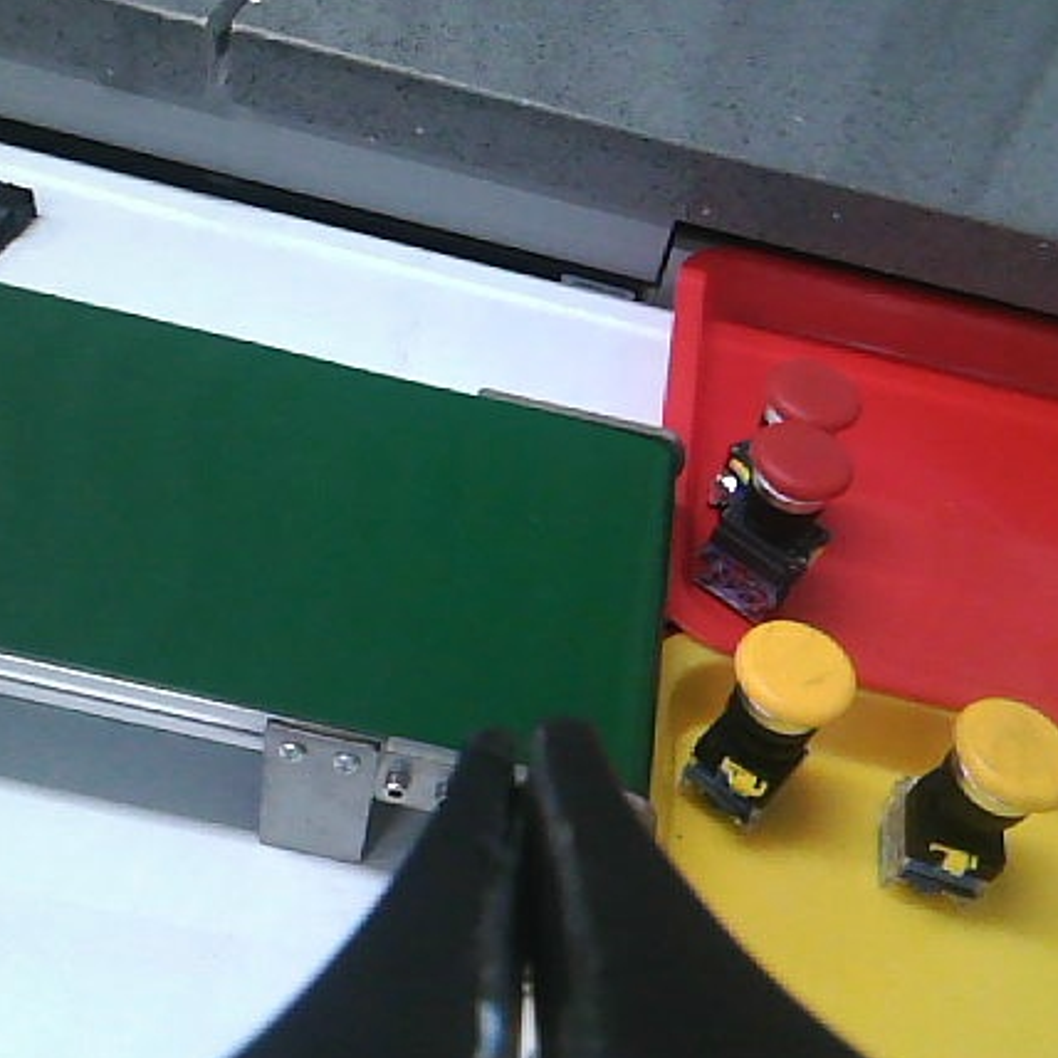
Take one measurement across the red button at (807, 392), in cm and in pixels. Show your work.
Physical span: about 3.7 cm
Endpoints: (766, 384), (860, 404)
Apparent span = sqrt((860 - 766)^2 + (404 - 384)^2) = 96 px
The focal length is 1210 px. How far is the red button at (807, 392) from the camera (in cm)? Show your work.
Distance = focal length * physical span / apparent span = 1210 * 3.7 / 96 = 46.6 cm
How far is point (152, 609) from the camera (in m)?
0.356
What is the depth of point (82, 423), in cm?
40.0
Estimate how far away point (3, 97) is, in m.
0.603
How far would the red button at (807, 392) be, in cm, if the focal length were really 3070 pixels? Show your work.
Distance = focal length * physical span / apparent span = 3070 * 3.7 / 96 = 118.3 cm
